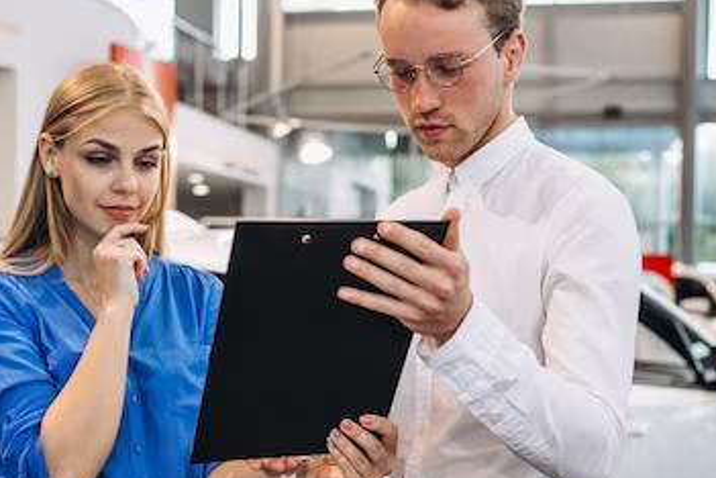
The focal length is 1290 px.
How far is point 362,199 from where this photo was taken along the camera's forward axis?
20.9m

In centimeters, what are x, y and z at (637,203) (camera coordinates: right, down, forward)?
(414, -52, 1937)

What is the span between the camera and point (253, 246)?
4.79 ft

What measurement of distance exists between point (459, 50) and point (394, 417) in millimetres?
532

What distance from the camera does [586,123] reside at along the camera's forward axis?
1940 cm

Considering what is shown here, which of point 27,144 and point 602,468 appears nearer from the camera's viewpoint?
point 602,468

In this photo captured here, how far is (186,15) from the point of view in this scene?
1759 centimetres

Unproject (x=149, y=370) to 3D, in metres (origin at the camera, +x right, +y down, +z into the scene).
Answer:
(-0.29, 0.18, 1.79)

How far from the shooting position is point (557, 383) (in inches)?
58.1

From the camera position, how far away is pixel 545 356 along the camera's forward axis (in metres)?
1.66

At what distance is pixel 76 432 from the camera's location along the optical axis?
161 cm

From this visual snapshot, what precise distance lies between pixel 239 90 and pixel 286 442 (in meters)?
17.1

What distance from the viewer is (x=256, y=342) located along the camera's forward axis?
1539mm

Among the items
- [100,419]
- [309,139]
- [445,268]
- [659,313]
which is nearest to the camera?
[445,268]

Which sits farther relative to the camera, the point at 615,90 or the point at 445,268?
the point at 615,90

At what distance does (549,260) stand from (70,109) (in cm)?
69

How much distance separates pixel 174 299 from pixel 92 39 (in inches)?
358

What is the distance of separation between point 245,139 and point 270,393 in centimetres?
1601

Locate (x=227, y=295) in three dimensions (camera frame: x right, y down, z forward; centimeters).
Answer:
(-15, 7, 149)

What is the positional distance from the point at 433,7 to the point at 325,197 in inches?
735

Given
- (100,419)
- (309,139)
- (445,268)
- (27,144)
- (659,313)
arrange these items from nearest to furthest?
1. (445,268)
2. (100,419)
3. (659,313)
4. (27,144)
5. (309,139)

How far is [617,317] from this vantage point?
1.63 metres
